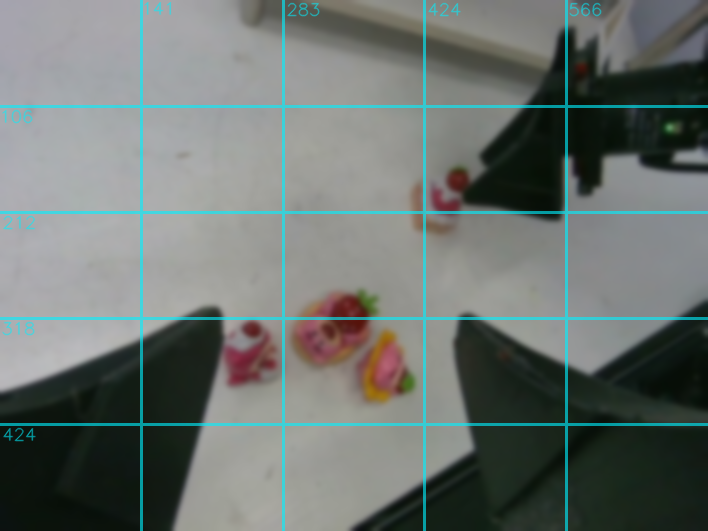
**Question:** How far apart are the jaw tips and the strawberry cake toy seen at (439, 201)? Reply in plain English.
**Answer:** The strawberry cake toy seen at (439, 201) is located 11.7 inches from the end effector's fingertips.

